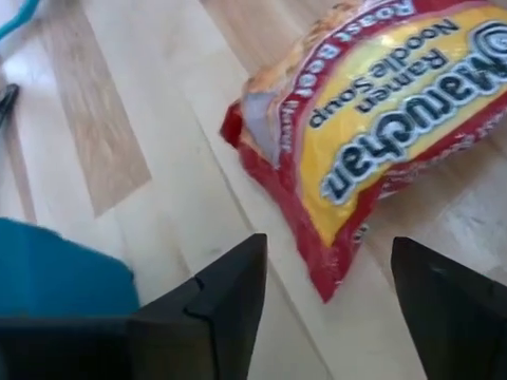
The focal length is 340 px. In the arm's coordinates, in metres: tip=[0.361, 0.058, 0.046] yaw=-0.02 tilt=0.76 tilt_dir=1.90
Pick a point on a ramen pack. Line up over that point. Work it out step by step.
Ramen pack: at (394, 88)
Going straight down, the gripper lands at: (340, 256)
Gap right in the picture: about 0.025 m
Gap up in the picture: about 0.058 m
Picture right, in the arm's axes = (cos(yaw), sin(yaw)) = (cos(-0.02), sin(-0.02)) = (1.000, -0.020)
Picture up, in the arm's axes = (-sin(yaw), cos(yaw)) = (0.020, 1.000)
Move = gap right * picture right + gap up * picture up = 0.025 * (1.000, -0.020) + 0.058 * (0.020, 1.000) = (0.026, 0.058) m
Target = tip + move = (0.361, 0.058) + (0.026, 0.058) = (0.387, 0.116) m
Distance to move = sqrt(0.026^2 + 0.058^2) = 0.064 m
Lined up before moving (within 0.02 m)? 0.064 >= 0.02, so no
